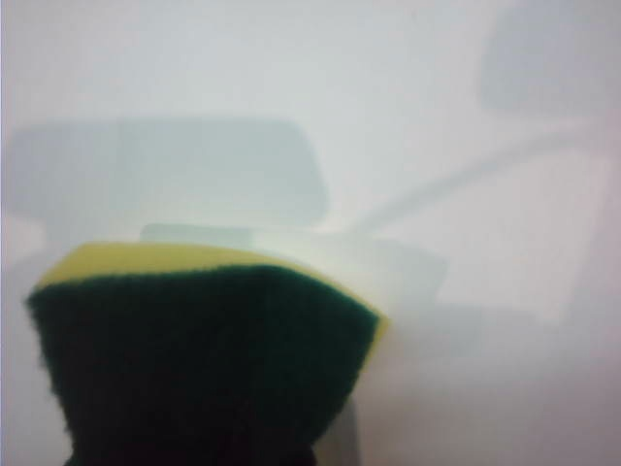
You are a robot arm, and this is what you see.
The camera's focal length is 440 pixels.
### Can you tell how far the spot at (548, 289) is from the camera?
10.2 centimetres

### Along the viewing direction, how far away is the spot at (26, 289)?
12.5 centimetres

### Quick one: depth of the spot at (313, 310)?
9.0 centimetres

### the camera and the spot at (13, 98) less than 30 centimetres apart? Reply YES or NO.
YES

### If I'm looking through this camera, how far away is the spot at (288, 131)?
11.0 centimetres

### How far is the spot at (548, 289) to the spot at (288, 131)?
7.2 centimetres

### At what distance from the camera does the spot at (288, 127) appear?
11.0 centimetres

